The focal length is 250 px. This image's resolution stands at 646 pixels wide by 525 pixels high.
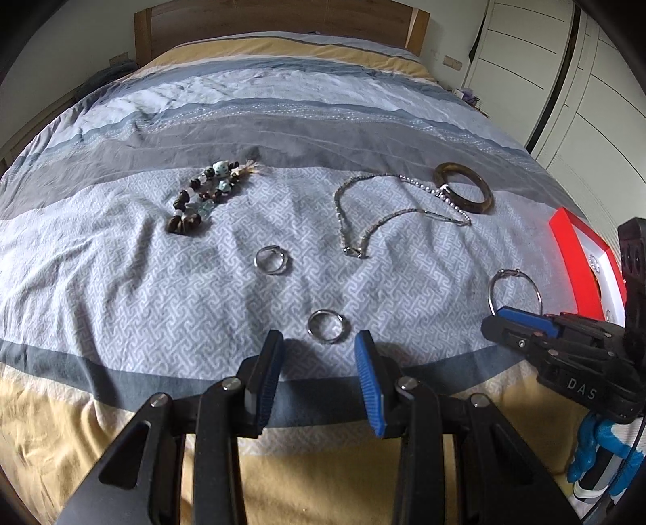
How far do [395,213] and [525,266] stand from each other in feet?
0.484

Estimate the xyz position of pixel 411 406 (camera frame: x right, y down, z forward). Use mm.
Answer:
(29, 43, 66)

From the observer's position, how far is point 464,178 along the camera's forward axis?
9.84 inches

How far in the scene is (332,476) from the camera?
0.282ft

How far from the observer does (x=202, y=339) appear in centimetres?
11.5

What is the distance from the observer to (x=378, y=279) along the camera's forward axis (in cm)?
15.6

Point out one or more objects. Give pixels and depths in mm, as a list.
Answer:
- bed (121, 283): 122 mm

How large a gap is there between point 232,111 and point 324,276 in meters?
0.308

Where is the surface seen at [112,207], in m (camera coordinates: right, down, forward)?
(-0.184, -0.057, 0.156)

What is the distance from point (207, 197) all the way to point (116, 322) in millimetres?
117

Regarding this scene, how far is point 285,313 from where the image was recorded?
133 mm

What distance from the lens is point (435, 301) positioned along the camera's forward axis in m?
0.153

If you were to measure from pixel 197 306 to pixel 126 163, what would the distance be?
22.5 centimetres

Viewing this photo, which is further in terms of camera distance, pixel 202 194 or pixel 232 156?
pixel 232 156

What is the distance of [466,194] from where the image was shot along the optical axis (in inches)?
9.14

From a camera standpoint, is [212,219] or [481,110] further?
[481,110]

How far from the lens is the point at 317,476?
8.6 cm
